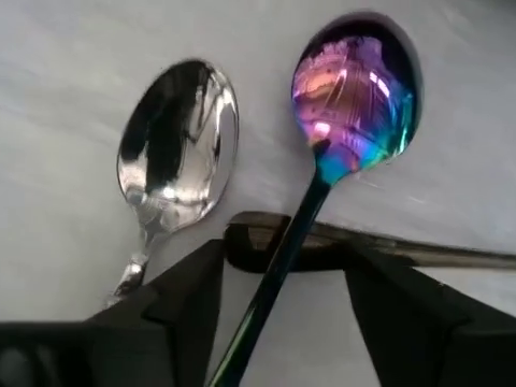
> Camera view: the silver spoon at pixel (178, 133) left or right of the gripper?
Left
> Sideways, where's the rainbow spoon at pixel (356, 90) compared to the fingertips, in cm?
Right: 1.9 cm
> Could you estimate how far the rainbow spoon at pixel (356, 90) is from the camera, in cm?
9.9 cm
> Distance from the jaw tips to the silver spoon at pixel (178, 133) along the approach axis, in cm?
0.7 cm
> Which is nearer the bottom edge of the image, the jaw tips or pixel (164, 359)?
Pixel (164, 359)
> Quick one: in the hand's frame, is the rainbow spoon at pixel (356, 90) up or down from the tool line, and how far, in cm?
Up: 4.9 cm
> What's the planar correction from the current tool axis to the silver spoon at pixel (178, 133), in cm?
Left: 3.3 cm, up: 3.7 cm
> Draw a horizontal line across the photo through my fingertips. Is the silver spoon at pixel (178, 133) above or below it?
Above
